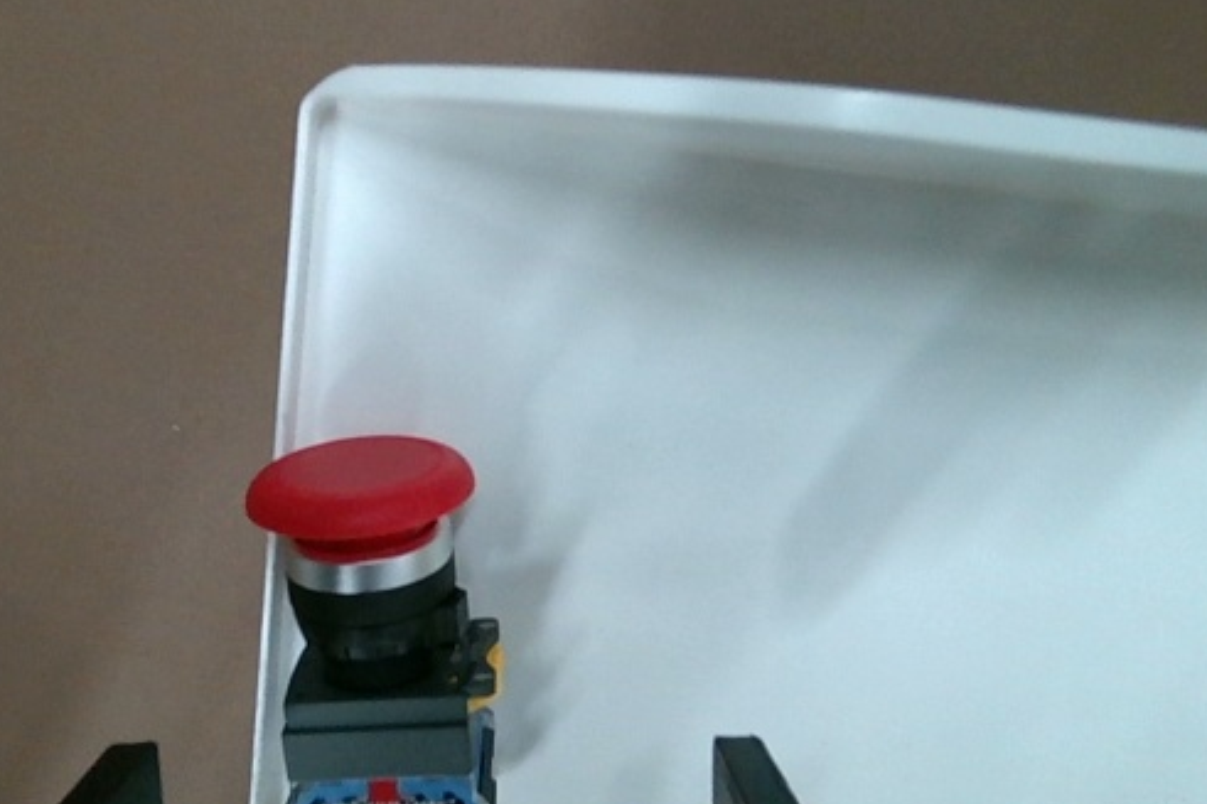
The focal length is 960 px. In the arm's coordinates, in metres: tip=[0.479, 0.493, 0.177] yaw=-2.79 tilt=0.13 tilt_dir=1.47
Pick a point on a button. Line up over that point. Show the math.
Button: pixel (365, 647)
Where the gripper would land: (463, 616)
Gap right in the picture ~ -0.021 m
Gap up in the picture ~ -0.002 m
Picture right, in the arm's axes = (cos(yaw), sin(yaw)) = (cos(-2.79), sin(-2.79)) = (-0.939, -0.344)
Picture up, in the arm's axes = (-sin(yaw), cos(yaw)) = (0.344, -0.939)
Move = gap right * picture right + gap up * picture up = -0.021 * (-0.939, -0.344) + (-0.002) * (0.344, -0.939) = (0.019, 0.009) m
Goal = tip + move = (0.479, 0.493) + (0.019, 0.009) = (0.498, 0.502) m
Length of the move = sqrt(0.019**2 + 0.009**2) = 0.021 m
Lined up already (within 0.02 m)? 0.021 >= 0.02, so no
